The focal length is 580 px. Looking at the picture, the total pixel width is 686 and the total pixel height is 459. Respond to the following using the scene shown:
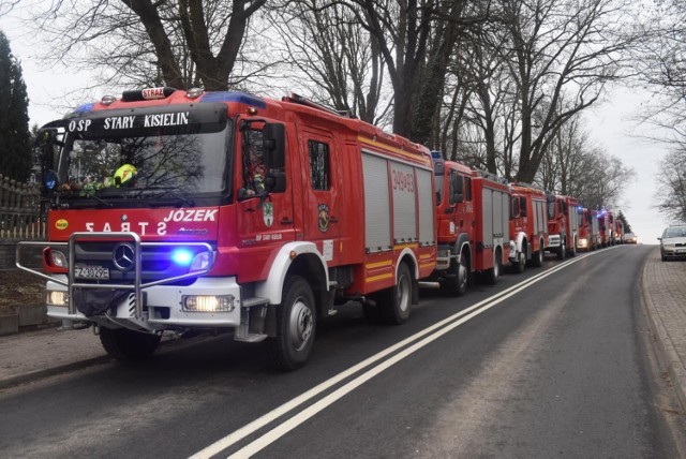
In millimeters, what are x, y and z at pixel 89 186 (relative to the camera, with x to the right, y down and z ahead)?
(-2566, -439, 5910)

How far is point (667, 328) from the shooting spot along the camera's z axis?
8844mm

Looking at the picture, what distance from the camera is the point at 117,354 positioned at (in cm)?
695

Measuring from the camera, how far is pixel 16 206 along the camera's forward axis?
12031mm

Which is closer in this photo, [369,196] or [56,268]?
[56,268]

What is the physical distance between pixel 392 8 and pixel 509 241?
10034mm

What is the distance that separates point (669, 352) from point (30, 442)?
7.01 metres

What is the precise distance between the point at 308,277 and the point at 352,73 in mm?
19501

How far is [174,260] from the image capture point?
17.9 ft

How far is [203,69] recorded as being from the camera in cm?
1315

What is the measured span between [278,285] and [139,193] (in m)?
1.62

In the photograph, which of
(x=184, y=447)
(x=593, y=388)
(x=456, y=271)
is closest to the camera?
(x=184, y=447)

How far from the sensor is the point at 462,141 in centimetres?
3769

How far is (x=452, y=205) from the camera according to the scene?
13352 millimetres

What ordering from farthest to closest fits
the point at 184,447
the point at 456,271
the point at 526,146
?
1. the point at 526,146
2. the point at 456,271
3. the point at 184,447

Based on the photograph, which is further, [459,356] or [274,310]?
[459,356]

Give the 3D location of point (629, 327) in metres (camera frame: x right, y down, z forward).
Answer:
(4.64, 1.59, 9.45)

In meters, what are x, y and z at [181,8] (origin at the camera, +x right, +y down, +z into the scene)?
(-3.51, -4.81, 12.69)

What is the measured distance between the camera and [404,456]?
4113 millimetres

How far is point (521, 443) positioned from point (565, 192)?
70.2 m

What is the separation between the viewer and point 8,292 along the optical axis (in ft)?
32.9

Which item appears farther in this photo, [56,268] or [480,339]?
[480,339]

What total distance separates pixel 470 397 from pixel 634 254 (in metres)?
31.6
